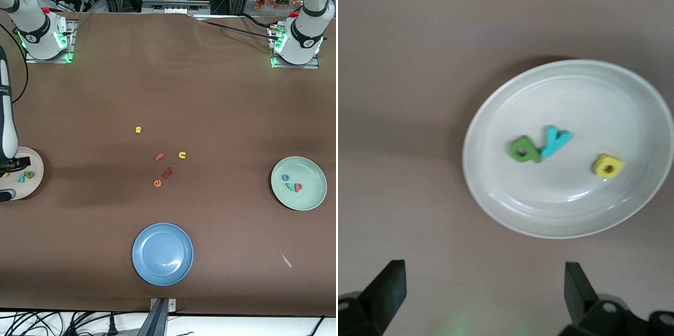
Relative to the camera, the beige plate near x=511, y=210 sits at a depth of 31.0 cm.
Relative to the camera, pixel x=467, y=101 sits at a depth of 25.6 cm.
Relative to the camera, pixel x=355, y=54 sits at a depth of 23.6 cm.
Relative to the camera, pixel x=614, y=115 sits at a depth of 25.1 cm.
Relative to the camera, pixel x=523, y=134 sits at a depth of 26.7 cm.
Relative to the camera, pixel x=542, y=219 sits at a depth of 31.7 cm.
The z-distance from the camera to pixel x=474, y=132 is 25.0 cm.
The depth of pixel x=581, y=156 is 27.9 cm.
